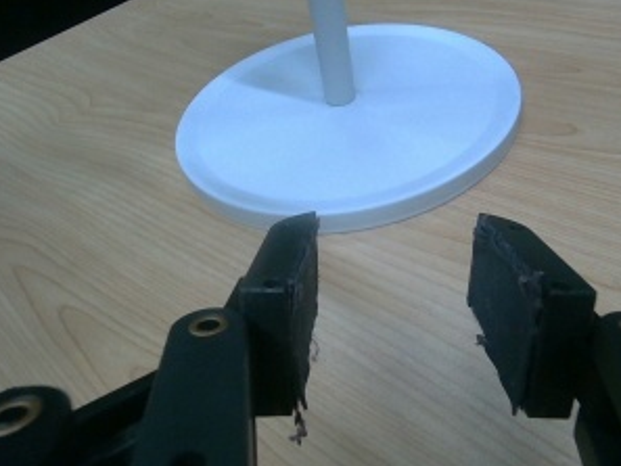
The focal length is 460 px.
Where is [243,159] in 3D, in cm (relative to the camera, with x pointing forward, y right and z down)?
(25.8, -3.7, -4.1)

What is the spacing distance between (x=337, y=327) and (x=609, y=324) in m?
0.123

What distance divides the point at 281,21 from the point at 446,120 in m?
0.238

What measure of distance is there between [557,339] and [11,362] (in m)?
0.219

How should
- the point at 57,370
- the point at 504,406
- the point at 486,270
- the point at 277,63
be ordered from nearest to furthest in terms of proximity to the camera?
the point at 486,270
the point at 504,406
the point at 57,370
the point at 277,63

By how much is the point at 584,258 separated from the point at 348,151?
126mm

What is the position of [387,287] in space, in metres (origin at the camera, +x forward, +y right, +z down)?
(0.188, 0.033, 0.023)

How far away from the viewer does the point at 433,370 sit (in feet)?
0.523

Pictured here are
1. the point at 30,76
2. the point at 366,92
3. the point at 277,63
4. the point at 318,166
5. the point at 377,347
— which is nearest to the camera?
the point at 377,347

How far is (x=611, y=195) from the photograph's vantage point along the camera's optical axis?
195mm

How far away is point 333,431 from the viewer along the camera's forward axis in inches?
6.03

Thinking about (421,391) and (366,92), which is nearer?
(421,391)

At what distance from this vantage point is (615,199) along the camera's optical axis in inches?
7.61

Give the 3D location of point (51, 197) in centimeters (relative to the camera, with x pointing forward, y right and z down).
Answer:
(29.0, -15.7, -2.2)

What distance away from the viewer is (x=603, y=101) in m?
0.243

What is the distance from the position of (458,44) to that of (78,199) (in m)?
0.261

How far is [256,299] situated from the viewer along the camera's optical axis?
0.075m

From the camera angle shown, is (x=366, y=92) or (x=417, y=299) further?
(x=366, y=92)

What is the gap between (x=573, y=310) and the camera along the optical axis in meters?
0.068

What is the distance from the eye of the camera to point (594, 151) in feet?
0.711

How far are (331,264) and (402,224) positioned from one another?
0.039 m

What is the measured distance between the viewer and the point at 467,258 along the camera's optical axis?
0.190 metres
